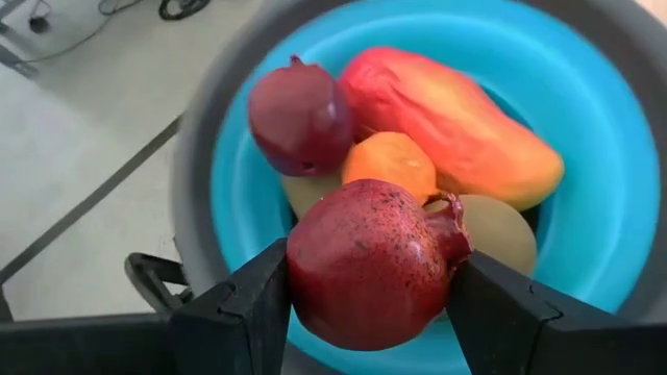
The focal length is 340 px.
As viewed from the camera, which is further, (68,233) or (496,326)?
(68,233)

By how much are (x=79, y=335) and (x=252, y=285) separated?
0.038 metres

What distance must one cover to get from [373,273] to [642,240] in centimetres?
10.4

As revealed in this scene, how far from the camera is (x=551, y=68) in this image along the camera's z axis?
15.4 centimetres

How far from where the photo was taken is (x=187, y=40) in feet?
5.949

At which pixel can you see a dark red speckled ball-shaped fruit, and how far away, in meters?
(371, 265), 0.081 meters

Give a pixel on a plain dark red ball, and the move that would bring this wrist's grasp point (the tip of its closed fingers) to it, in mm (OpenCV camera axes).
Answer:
[300,118], offset (-24, -47, 21)

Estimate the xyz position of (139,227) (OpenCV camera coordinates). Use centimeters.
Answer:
(-84.0, 15.7, 142.8)

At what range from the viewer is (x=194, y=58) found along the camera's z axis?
1746 millimetres

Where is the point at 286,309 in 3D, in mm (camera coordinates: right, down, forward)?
(-13, 31, 89)

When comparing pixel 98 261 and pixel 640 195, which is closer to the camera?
pixel 640 195

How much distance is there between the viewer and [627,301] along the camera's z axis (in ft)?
0.361

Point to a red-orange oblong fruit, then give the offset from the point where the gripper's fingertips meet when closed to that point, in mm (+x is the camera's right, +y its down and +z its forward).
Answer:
(448, 119), offset (40, -51, 40)

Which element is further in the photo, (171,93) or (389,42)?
(171,93)

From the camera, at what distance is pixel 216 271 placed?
0.131m

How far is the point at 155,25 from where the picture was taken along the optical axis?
1.915m

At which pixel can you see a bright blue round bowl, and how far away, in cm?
(594, 208), 13.5 cm

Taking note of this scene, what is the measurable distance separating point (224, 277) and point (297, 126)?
6.6 centimetres

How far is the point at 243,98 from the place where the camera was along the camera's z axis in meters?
0.171

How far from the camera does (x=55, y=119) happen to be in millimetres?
1832

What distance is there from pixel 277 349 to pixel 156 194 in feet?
5.212
